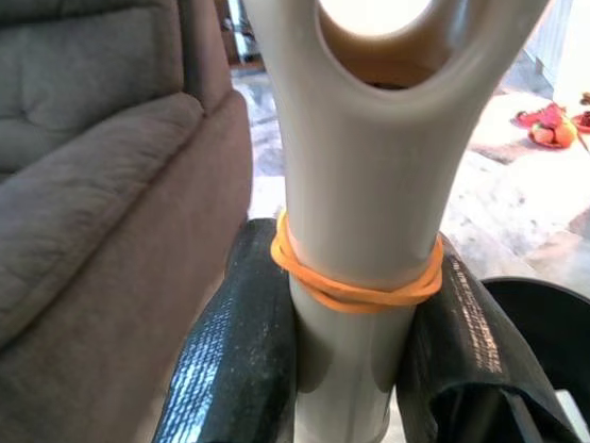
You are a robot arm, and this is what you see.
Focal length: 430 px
Question: How far off is the surface at (289, 145) from whoever took this picture? (Unit: centimetres)
Answer: 6.0 centimetres

Question: Between the surface at (107, 199) and the surface at (12, 384), which is nearer the lens?
Answer: the surface at (12, 384)

Question: Q: distance between the surface at (441, 290) and the surface at (212, 189)? (Unit: centimetres)
Answer: 95.2 centimetres

Question: Between the surface at (289, 145) and the surface at (12, 384), how far is it? (Unit: centimetres)
Answer: 60.3 centimetres

